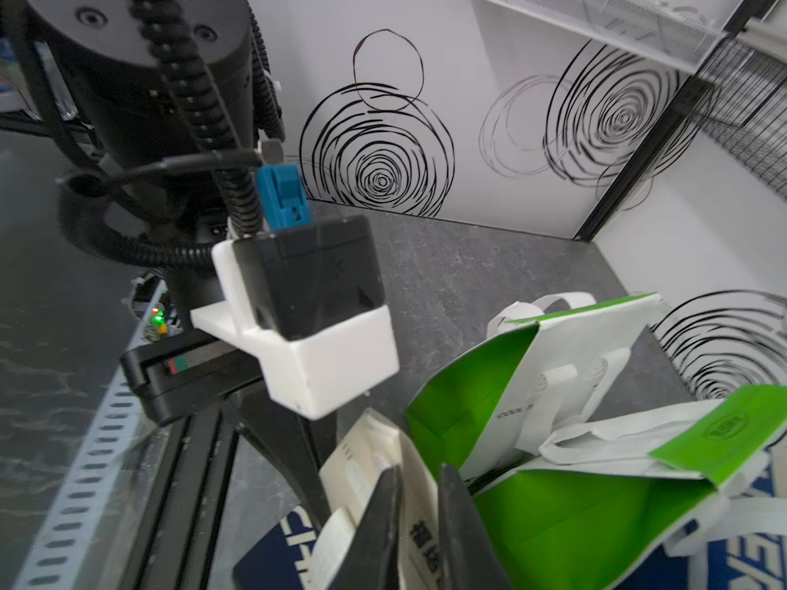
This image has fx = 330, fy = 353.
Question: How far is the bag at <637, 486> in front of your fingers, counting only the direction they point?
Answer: 84 millimetres

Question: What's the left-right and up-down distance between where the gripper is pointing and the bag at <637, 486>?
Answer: right 146 millimetres / down 120 millimetres

